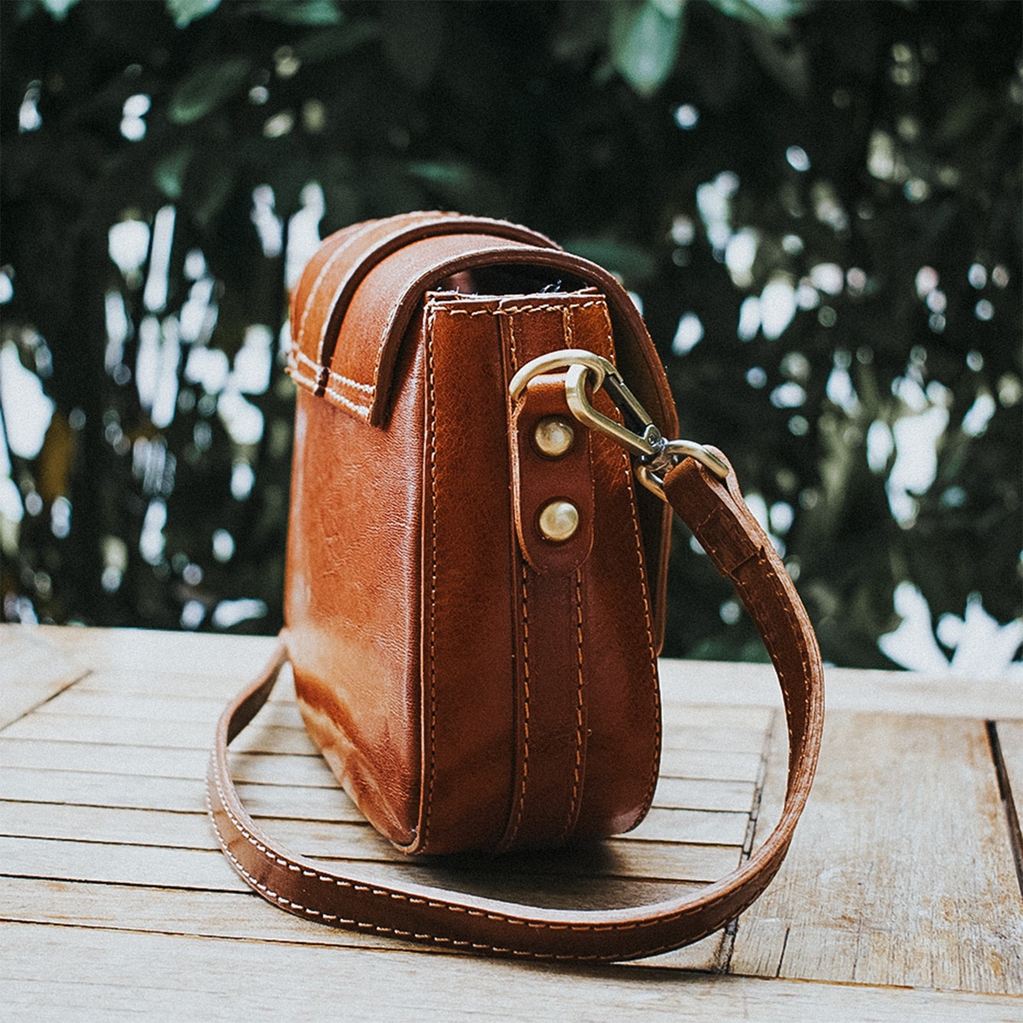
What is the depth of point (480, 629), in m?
0.788
